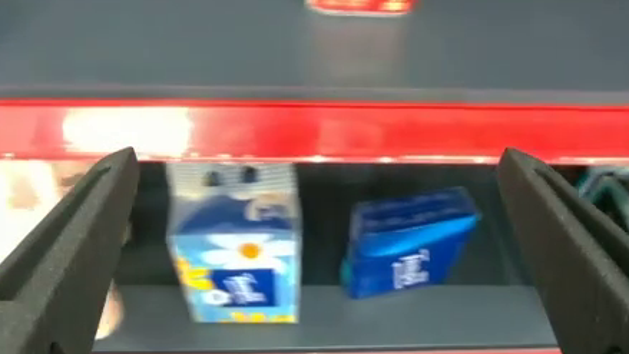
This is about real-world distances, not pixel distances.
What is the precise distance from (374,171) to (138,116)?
549 mm

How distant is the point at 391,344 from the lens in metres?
0.627

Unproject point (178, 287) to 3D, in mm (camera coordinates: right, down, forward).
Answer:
(-194, 158, 656)

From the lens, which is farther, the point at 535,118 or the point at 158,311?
the point at 158,311

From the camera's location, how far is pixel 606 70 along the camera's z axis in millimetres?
335

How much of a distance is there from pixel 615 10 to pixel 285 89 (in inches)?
11.33

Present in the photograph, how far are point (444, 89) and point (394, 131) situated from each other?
4.2 cm

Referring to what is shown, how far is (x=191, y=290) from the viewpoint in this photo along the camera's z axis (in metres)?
0.554

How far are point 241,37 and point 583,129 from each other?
237 millimetres

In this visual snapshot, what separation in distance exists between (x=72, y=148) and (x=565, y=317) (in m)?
0.283

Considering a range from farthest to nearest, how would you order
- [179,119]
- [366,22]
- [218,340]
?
[218,340] > [366,22] > [179,119]

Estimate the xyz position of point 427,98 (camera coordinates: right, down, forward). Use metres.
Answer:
(0.072, -0.051, 0.309)

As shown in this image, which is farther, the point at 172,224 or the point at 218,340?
the point at 218,340

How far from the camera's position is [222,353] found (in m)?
0.602

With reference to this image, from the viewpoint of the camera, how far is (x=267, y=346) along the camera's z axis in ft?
2.004

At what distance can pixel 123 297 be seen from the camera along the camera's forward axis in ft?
2.099

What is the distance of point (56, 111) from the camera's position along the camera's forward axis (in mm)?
280

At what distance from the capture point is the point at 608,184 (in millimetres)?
571

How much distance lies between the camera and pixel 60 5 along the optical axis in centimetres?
35.8

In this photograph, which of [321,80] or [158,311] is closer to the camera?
[321,80]

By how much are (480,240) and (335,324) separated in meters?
0.271

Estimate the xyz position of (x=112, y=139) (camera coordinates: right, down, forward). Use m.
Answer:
(-0.128, -0.024, 0.288)

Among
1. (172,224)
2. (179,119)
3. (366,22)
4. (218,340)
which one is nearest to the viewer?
(179,119)
